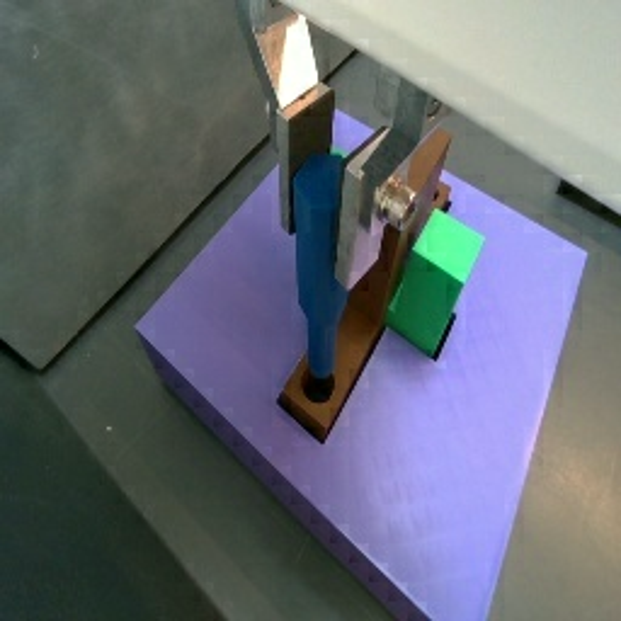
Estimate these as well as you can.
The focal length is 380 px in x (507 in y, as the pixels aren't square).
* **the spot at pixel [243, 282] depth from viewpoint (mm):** 262
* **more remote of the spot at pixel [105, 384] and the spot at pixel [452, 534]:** spot at pixel [105, 384]
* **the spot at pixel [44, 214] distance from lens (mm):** 286
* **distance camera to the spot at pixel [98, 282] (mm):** 309
